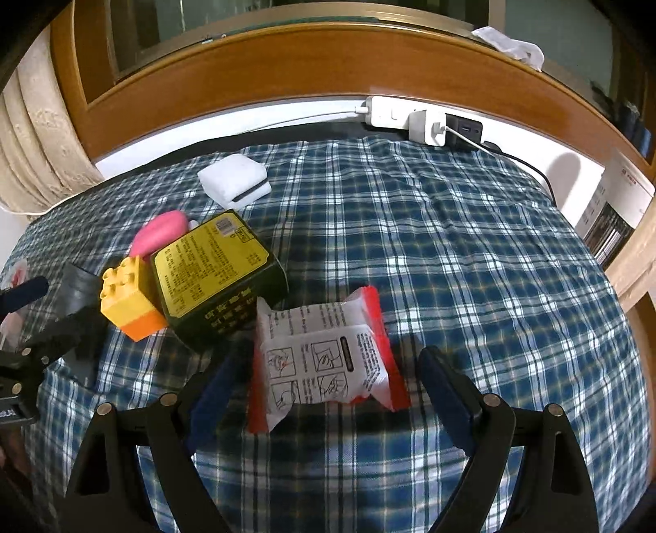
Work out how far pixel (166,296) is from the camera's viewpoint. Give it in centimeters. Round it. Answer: 11 centimeters from the camera.
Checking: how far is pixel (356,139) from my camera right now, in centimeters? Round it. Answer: The depth is 28 centimeters.
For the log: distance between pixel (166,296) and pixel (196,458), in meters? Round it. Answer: Somewhere around 0.08 meters.
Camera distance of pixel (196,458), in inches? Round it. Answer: About 3 inches from the camera.
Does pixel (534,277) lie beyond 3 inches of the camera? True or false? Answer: true
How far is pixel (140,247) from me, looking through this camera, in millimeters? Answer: It's about 145 millimeters away.
